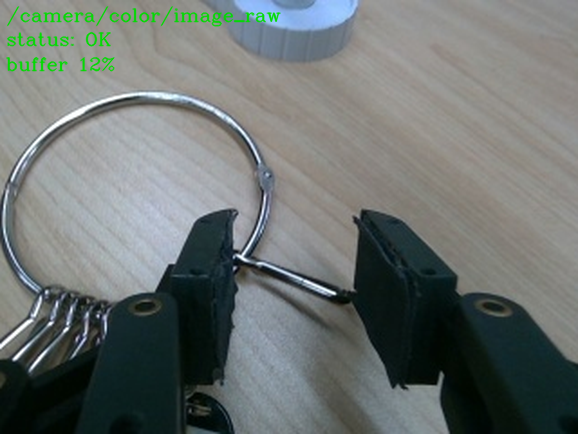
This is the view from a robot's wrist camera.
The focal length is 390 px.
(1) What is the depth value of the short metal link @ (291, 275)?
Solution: 4.6 inches
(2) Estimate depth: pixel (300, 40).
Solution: 6.5 inches
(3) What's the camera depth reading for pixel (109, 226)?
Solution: 4.7 inches
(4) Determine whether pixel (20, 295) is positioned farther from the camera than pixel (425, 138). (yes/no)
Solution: no
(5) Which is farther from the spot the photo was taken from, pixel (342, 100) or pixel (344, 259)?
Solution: pixel (342, 100)
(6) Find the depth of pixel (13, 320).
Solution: 4.0 inches
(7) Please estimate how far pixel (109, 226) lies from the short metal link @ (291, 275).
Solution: 2.3 inches
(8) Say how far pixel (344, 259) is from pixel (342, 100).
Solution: 2.8 inches
